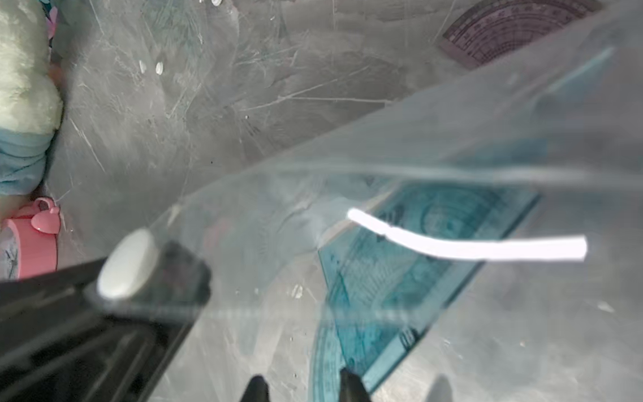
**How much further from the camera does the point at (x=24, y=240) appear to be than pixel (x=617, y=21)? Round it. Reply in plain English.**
Along the viewing axis, the point at (x=24, y=240) lies beyond pixel (x=617, y=21) by 0.25 m.

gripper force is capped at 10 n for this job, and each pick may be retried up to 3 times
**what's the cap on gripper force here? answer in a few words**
10 n

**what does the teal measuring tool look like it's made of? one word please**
plastic

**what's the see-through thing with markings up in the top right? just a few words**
a pinkish protractor

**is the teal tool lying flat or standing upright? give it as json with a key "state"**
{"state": "lying flat"}

